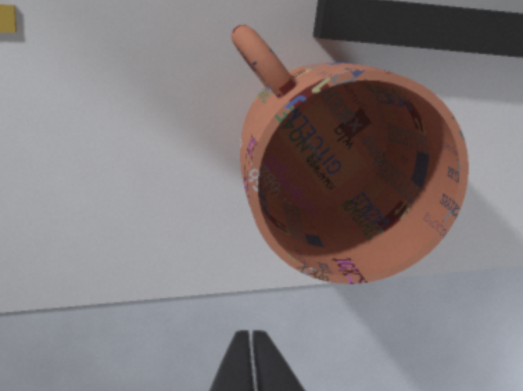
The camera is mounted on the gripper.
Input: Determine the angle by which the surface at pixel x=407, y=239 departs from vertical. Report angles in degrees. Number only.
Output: 1
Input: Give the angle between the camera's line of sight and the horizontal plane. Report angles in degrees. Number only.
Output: 71
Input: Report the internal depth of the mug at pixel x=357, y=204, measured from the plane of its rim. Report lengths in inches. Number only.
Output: 3.1
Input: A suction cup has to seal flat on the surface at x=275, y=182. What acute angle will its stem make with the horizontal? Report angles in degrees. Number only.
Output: 90
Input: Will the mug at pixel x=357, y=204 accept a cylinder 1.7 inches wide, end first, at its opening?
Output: Yes.
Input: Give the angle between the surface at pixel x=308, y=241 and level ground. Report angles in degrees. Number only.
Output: 88
